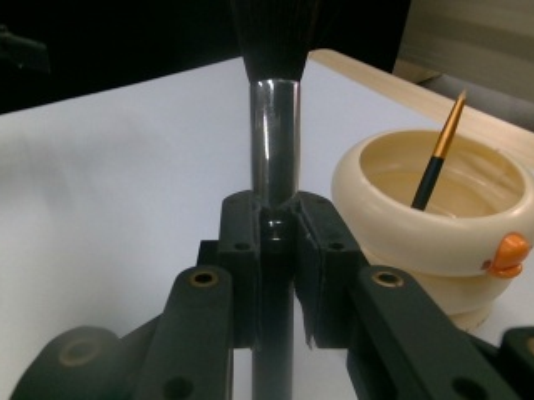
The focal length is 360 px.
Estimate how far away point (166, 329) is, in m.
0.06
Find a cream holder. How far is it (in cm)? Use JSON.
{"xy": [438, 240], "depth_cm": 16.1}
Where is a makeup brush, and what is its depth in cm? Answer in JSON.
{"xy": [274, 159], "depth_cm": 8.6}
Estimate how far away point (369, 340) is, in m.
0.07
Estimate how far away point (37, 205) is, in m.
0.35
